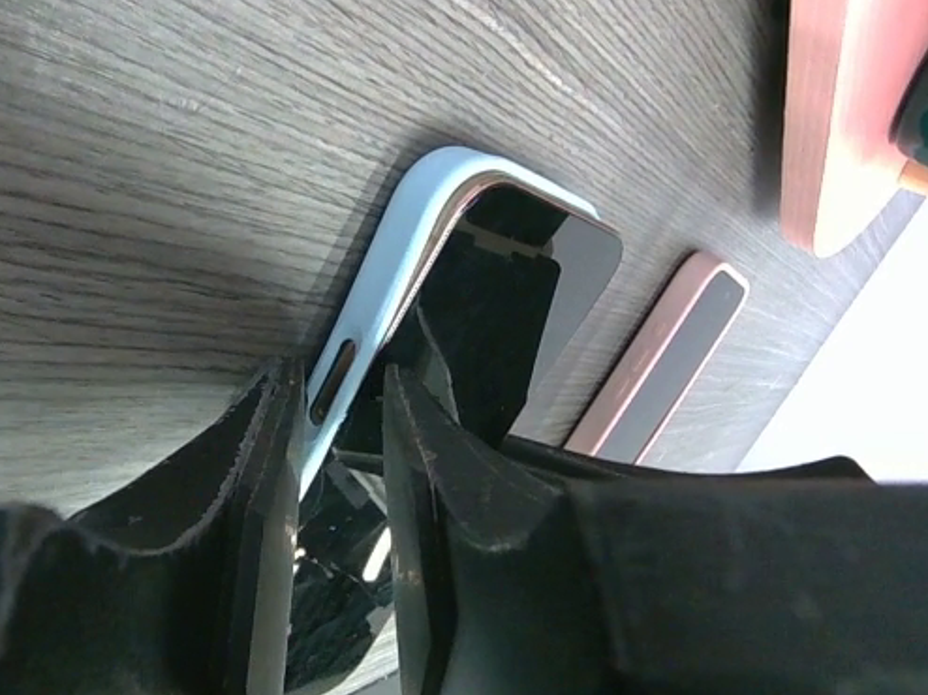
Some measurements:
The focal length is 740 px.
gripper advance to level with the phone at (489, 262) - 2.1 centimeters.
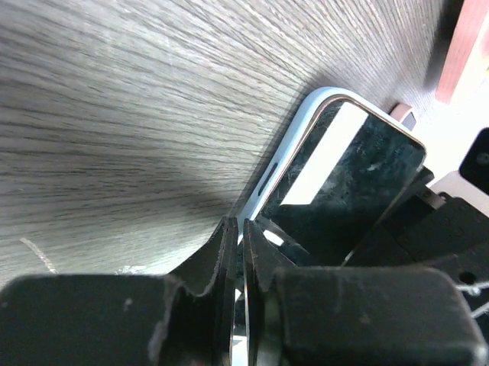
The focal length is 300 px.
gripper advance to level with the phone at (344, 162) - 3.6 centimeters.
